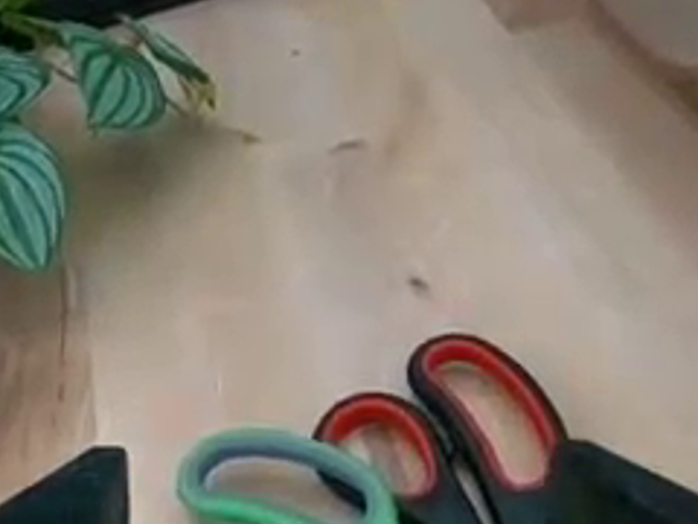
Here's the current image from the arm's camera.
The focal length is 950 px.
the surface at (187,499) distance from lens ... 28.8 centimeters
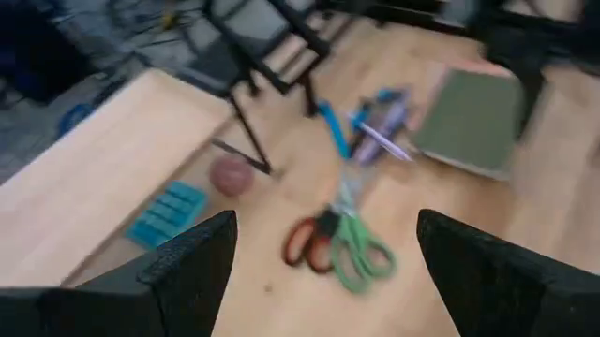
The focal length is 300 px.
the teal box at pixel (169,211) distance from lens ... 45.6 centimeters
